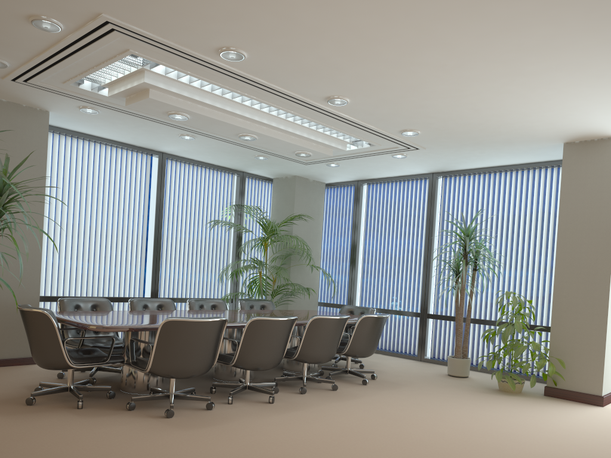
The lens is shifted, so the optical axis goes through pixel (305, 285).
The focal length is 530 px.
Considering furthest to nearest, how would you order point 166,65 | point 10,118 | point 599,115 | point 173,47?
point 10,118, point 599,115, point 166,65, point 173,47

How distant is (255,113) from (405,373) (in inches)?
157

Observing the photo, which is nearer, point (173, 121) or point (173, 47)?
point (173, 47)

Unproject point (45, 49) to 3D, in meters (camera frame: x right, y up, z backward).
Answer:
(-2.19, 1.99, -4.44)

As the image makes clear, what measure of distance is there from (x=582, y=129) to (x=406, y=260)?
144 inches

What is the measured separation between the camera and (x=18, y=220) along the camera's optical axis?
612cm

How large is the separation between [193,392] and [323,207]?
5.65 metres

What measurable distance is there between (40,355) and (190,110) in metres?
2.73

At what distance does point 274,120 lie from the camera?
235 inches

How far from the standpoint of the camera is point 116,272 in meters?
7.82

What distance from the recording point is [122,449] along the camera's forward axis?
3608 mm

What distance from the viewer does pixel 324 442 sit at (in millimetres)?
4023

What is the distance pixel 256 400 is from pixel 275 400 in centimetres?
20

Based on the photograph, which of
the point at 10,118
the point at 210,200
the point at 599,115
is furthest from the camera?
the point at 210,200

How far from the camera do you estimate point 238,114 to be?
561 centimetres

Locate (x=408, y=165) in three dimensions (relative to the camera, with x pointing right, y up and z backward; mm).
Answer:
(1568, 1821, -8015)

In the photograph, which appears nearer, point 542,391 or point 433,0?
point 433,0

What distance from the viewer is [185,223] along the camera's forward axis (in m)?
8.70

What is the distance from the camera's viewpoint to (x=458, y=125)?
5856mm

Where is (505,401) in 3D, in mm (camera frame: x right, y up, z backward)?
(2249, -1305, -5910)

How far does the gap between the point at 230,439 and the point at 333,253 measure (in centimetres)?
641

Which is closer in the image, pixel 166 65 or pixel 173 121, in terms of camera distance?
pixel 166 65

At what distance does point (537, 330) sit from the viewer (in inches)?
287
